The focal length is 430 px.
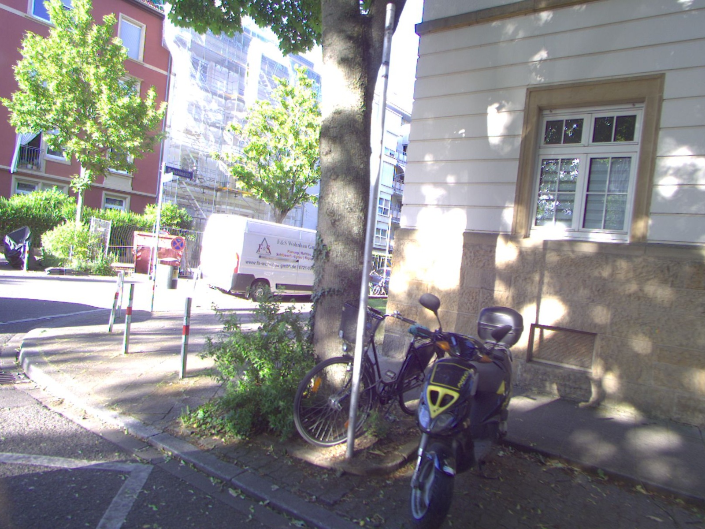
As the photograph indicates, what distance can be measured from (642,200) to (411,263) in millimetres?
3134

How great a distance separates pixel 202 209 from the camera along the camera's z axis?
3007cm

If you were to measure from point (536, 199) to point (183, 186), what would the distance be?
1060 inches

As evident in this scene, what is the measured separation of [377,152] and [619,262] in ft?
12.2

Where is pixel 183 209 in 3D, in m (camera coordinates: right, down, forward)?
(-11.13, -3.48, 29.37)

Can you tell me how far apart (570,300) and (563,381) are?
100 cm

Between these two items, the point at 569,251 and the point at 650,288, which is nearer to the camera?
the point at 650,288

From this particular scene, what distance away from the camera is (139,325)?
7.75 m

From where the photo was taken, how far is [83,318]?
8283 millimetres

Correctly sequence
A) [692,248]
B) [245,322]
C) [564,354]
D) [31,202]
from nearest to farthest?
1. [692,248]
2. [564,354]
3. [245,322]
4. [31,202]

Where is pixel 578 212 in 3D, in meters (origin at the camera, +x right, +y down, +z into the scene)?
(3.05, -0.67, 5.75)

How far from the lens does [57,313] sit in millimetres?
8594

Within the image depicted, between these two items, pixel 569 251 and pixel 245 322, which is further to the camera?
pixel 245 322

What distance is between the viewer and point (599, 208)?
5662mm

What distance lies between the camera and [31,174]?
23126mm

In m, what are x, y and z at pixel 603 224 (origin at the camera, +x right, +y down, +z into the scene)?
(3.27, -0.50, 5.54)

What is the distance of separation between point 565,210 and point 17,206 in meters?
22.2

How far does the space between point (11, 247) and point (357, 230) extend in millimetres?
16535

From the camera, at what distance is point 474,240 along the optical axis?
6.21m

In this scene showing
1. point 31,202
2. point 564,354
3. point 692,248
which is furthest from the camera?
point 31,202

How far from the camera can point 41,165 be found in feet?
77.0

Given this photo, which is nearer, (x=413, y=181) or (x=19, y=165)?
(x=413, y=181)

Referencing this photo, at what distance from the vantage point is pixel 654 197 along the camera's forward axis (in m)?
5.08
